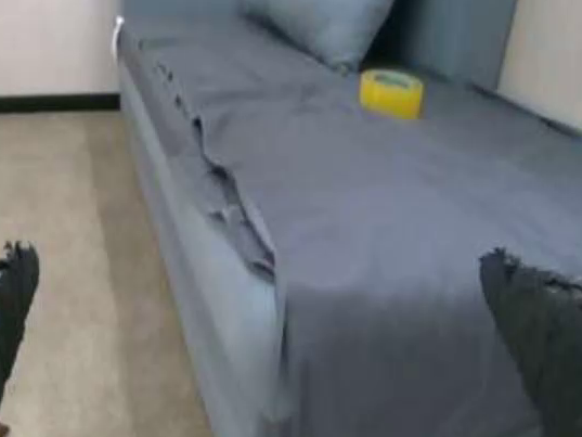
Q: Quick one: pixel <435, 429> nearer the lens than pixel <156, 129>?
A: Yes.
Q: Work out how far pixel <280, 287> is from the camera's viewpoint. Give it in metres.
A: The camera is 0.533 meters from pixel <280, 287>.
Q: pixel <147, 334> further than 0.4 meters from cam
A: Yes.
